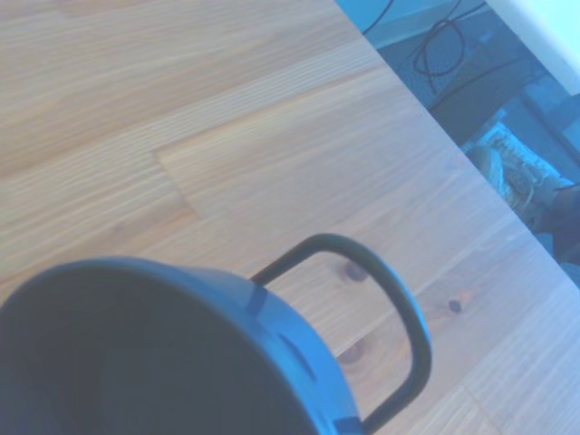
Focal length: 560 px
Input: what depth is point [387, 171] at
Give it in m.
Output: Depth: 0.339 m.
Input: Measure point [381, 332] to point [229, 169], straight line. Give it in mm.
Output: Roughly 117 mm in a straight line.
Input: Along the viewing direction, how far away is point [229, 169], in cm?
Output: It's about 30.0 cm away.
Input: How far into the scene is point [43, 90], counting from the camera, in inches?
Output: Roughly 11.2 in from the viewpoint.
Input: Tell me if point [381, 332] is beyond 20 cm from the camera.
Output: yep
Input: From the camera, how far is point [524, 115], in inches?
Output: Its depth is about 56.9 in.
